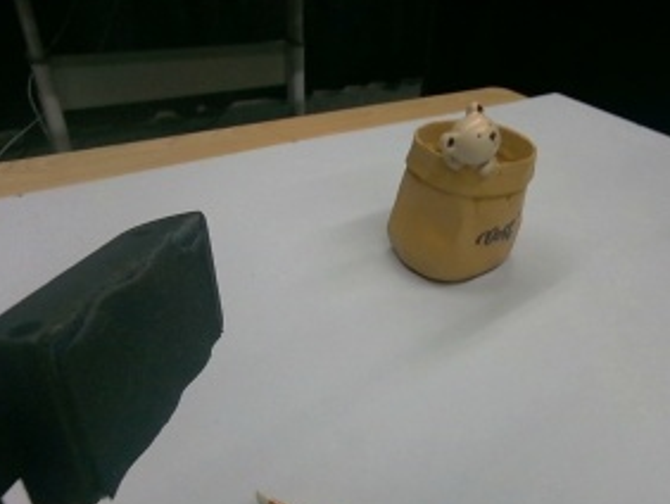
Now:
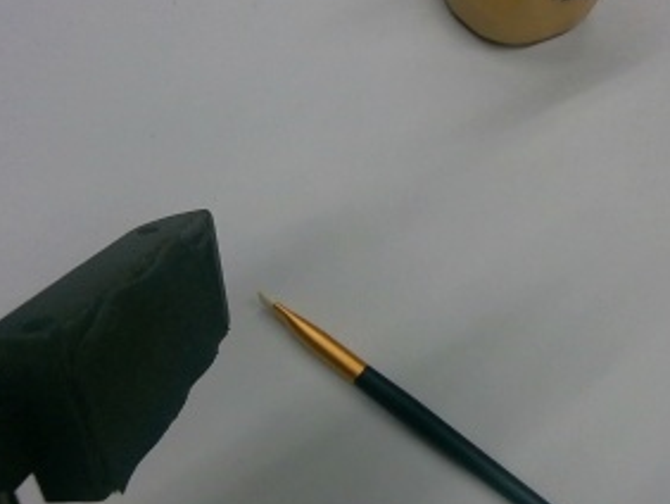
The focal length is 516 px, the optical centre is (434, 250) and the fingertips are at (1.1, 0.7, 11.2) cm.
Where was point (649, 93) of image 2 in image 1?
[570, 304]
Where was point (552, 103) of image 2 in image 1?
[492, 319]
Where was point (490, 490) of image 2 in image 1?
out of view
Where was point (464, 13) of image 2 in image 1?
[413, 263]
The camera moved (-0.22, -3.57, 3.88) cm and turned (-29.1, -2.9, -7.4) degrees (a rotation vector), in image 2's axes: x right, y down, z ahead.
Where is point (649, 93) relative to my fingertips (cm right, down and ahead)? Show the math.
Same point in image 1: (570, 304)
Lens distortion: small
Without the rotation = (570, 304) rotated by (29.1, 2.9, 7.4) degrees = (619, 51)
Shift in y = 51 - 93 = -42 px
Pixels from centre = 51 - 250 = -199 px
Depth = (focal length * move down - pixels from centre * move ahead) / shift = (516 * (-3.57) - (-199) * 3.88) / (-42) = (-1842.12 - (-772.12)) / (-42) = -1070 / (-42) = 25.5 cm
Right of the camera = (x - centre x) * depth / focal length = (649 - 434) * 25.5 / 516 = 10.6 cm
Down from the camera = (y - centre y) * depth / focal length = (93 - 250) * 25.5 / 516 = -7.8 cm
From the fingertips = (right, down, depth) - fingertips = (10.6, -7.8, 25.5) - (1.1, 0.7, 11.2) = (9.5, -8.5, 14.3) cm
Is that point where the fingertips would close? no
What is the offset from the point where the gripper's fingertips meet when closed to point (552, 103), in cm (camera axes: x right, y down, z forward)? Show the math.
Same point in image 1: (492, 319)
Lens distortion: small
Without the rotation = (492, 319) rotated by (29.1, 2.9, 7.4) degrees = (532, 57)
Shift in y = 57 - 103 = -46 px
Pixels from centre = 57 - 250 = -193 px
Depth = (focal length * move down - pixels from centre * move ahead) / shift = (516 * (-3.57) - (-193) * 3.88) / (-46) = (-1842.12 - (-748.84)) / (-46) = -1093.28 / (-46) = 23.8 cm
Right of the camera = (x - centre x) * depth / focal length = (552 - 434) * 23.8 / 516 = 5.4 cm
Down from the camera = (y - centre y) * depth / focal length = (103 - 250) * 23.8 / 516 = -6.8 cm
From the fingertips = (right, down, depth) - fingertips = (5.4, -6.8, 23.8) - (1.1, 0.7, 11.2) = (4.3, -7.5, 12.6) cm
Is that point where the fingertips would close? no
